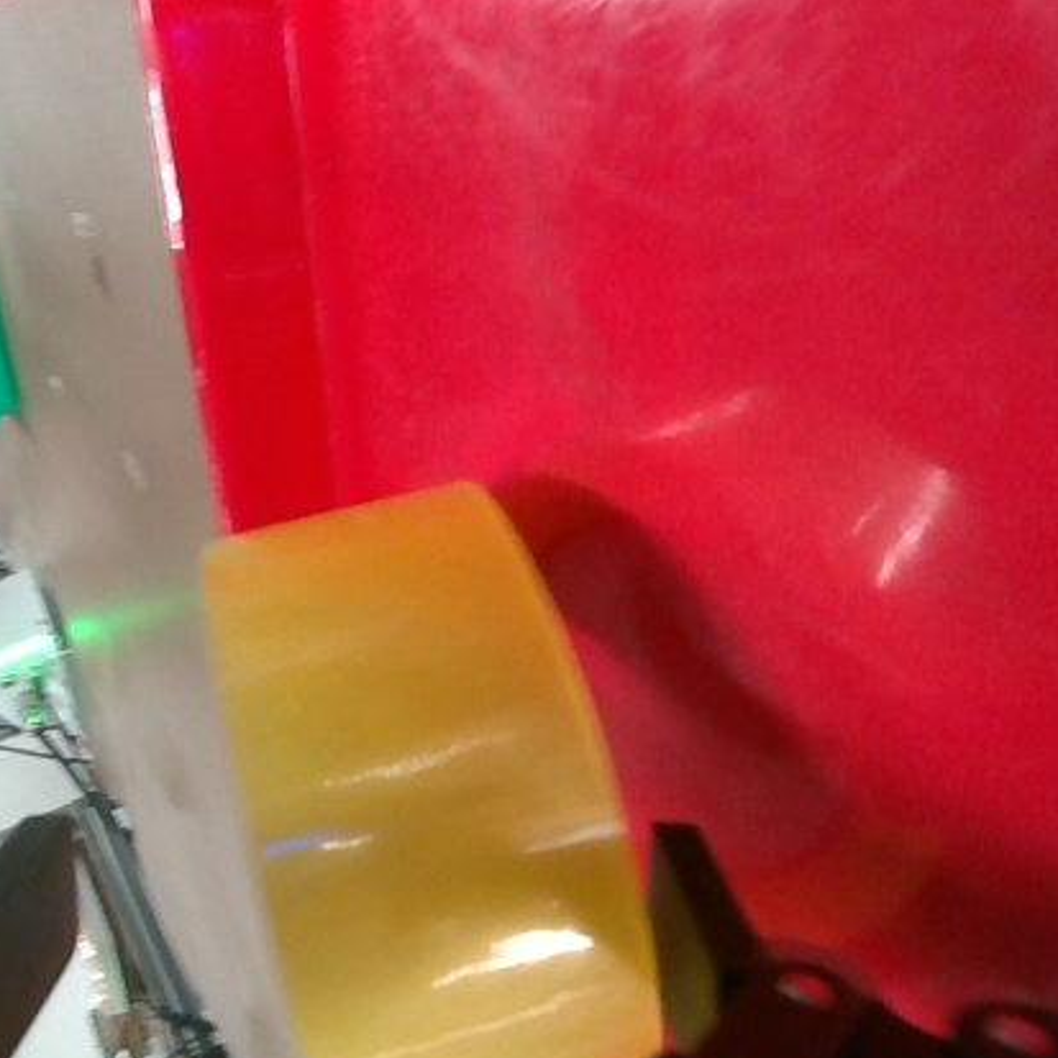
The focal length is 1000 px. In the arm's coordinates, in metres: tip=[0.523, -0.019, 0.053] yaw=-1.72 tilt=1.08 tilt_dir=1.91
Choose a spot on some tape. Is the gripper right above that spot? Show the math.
Tape: at (418, 818)
Spot straight below the gripper: (617, 722)
Offset right in the picture ≈ 0.023 m, ignoring height (the point only appears left of the landing spot because of the viewpoint)
Offset up in the picture ≈ 0.033 m, ignoring height (the point only appears below the landing spot because of the viewpoint)
Picture right, in the arm's axes = (cos(yaw), sin(yaw)) = (cos(-1.72), sin(-1.72)) = (-0.149, -0.989)
Picture up, in the arm's axes = (-sin(yaw), cos(yaw)) = (0.989, -0.149)
Move = offset right · picture right + offset up · picture up = 0.023 · (-0.149, -0.989) + 0.033 · (0.989, -0.149) = (0.029, -0.028) m
New position = tip + move = (0.523, -0.019) + (0.029, -0.028) = (0.552, -0.047) m
Distance to move = √(0.029² + (-0.028)²) = 0.040 m
Lined up (within 0.02 m)? 0.040 ≥ 0.02, so no
